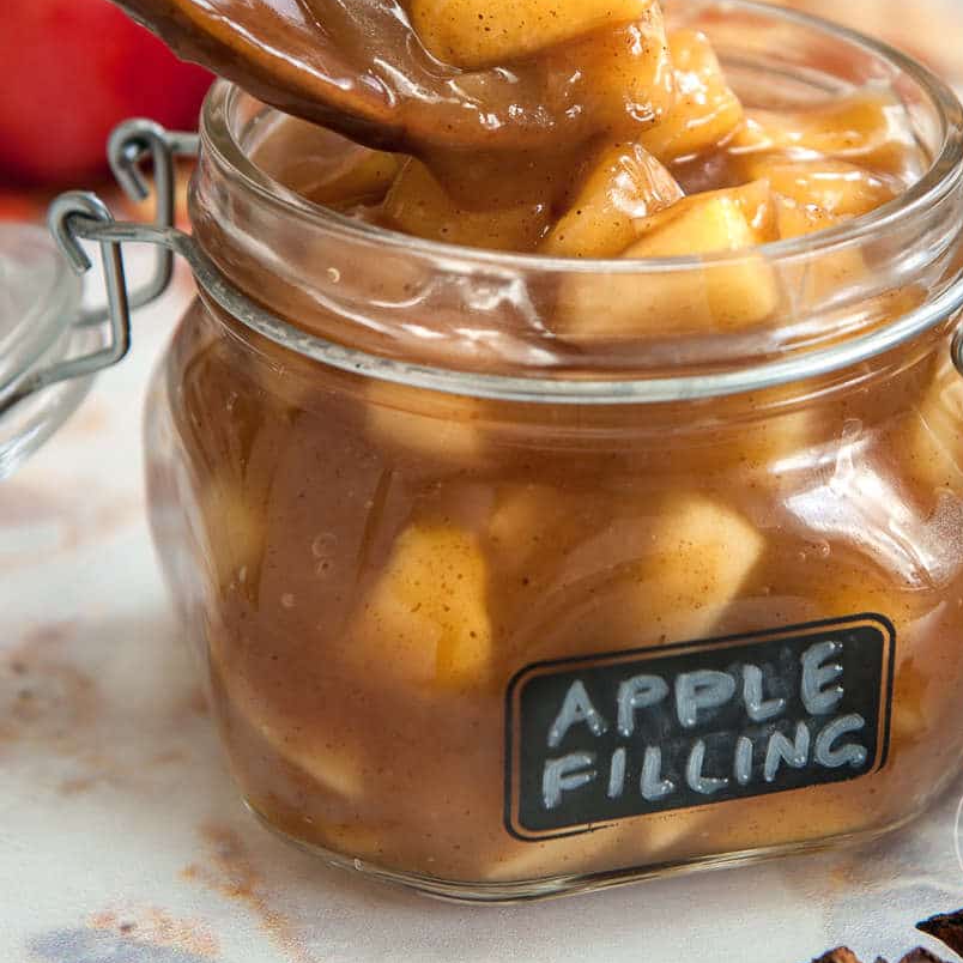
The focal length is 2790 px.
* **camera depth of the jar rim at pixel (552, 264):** 32.1 cm
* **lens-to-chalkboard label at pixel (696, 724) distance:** 33.7 cm
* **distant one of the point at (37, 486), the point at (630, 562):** the point at (37, 486)
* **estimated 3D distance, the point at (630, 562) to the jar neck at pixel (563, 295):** 3.3 cm
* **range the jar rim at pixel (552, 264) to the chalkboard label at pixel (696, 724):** 6.0 cm
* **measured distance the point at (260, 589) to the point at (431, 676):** 2.5 cm
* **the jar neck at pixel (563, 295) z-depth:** 32.2 cm
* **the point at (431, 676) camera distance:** 32.8 cm
